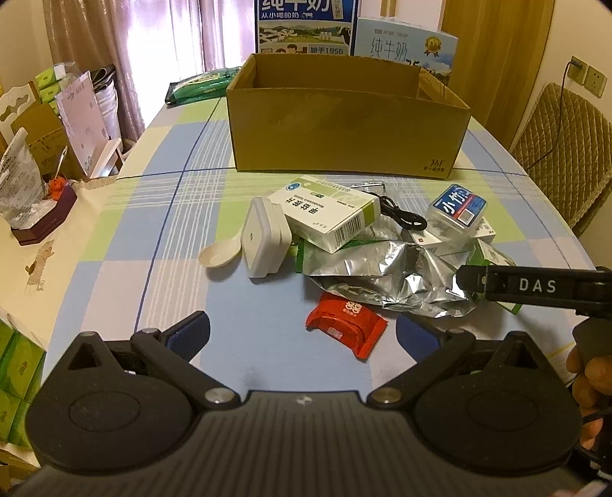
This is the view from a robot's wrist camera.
Lengthwise, the red packet near [347, 327] comes in at around 0.063 m.
The picture puts the foil bag near [389, 274] at a depth of 0.248 m.
A gripper closing on the red packet near [347, 327] needs an opening of about 0.038 m.
The distance from the camera to the red packet near [347, 327] is 0.230 m.
